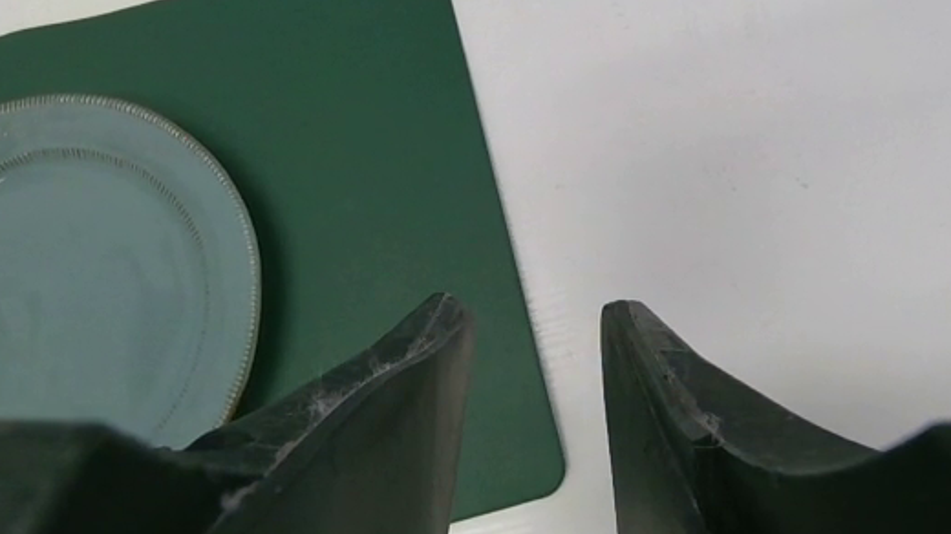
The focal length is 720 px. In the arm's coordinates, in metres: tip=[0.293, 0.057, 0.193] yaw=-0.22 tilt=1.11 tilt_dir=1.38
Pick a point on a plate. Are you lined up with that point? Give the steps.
Plate: pixel (114, 288)
Spot straight below the gripper: (561, 361)
Gap right in the image ~ -0.213 m
Gap up in the image ~ 0.032 m
Image right, in the arm's axes = (cos(yaw), sin(yaw)) = (cos(-0.22), sin(-0.22)) = (0.976, -0.218)
Image up, in the arm's axes = (-sin(yaw), cos(yaw)) = (0.218, 0.976)
Move = gap right * image right + gap up * image up = -0.213 * (0.976, -0.218) + 0.032 * (0.218, 0.976) = (-0.201, 0.078) m
New position = tip + move = (0.293, 0.057) + (-0.201, 0.078) = (0.092, 0.135) m
Distance to move = sqrt((-0.201)**2 + 0.078**2) = 0.216 m
Lined up (within 0.02 m)? 0.216 >= 0.02, so no
